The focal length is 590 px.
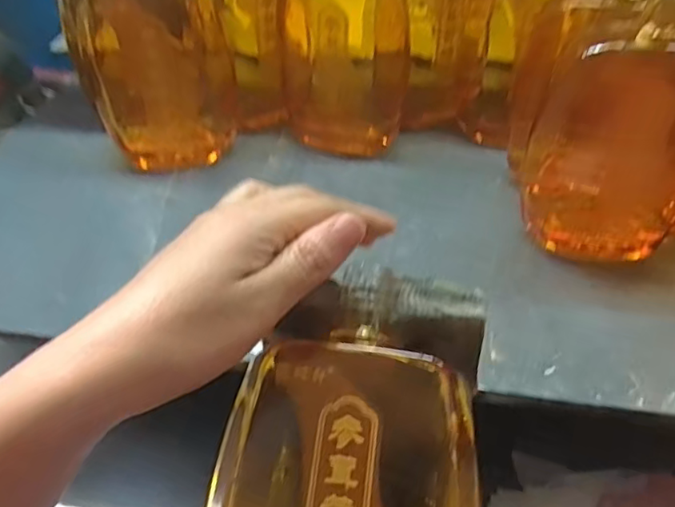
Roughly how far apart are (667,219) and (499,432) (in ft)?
0.645

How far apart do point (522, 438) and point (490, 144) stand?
262 millimetres

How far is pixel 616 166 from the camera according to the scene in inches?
15.42

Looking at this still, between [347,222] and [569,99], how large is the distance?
0.224 meters

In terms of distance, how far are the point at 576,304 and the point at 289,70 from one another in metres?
0.319

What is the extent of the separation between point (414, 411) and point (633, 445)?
0.767ft

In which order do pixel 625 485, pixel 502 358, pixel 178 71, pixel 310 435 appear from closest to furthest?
pixel 310 435
pixel 502 358
pixel 625 485
pixel 178 71

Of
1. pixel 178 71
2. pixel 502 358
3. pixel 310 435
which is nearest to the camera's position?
pixel 310 435

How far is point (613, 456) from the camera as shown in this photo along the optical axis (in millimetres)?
440

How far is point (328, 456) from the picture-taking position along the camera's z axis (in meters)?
0.260

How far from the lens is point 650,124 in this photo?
1.188 ft

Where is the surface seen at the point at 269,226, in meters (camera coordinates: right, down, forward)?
(-0.028, -0.012, 0.246)

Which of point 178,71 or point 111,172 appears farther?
point 111,172

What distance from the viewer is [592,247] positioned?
1.446ft

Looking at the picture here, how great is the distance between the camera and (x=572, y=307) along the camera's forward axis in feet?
1.326

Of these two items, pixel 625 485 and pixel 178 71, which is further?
pixel 178 71

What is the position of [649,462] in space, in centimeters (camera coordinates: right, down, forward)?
(22.7, 15.1, 43.8)

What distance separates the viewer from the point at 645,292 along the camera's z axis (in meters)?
0.414

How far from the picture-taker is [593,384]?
1.175ft

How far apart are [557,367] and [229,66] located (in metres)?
0.358

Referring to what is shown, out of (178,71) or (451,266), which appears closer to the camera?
(451,266)

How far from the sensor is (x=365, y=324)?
295 mm

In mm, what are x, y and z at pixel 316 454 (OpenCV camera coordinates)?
(-9, 86, 260)
